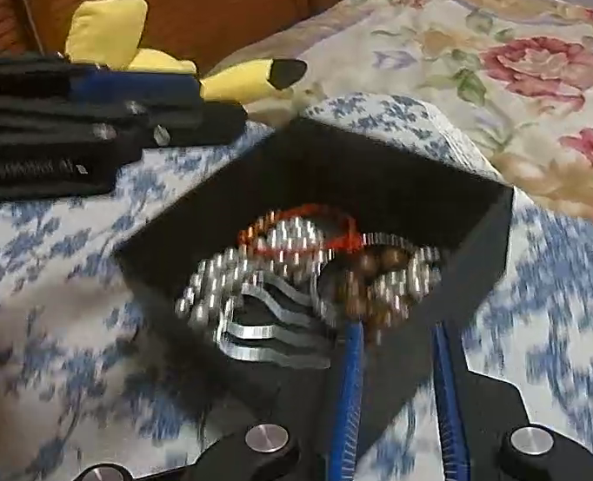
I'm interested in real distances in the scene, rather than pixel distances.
The distance from point (405, 280) to point (389, 457) is 7.8 cm.
The distance between the camera and point (29, 388) comes out to 25.7 cm.
Point (405, 280) appears at a camera distance of 23.2 cm.
Measured point to point, point (29, 388) and point (28, 220) are 15.9 cm apart.
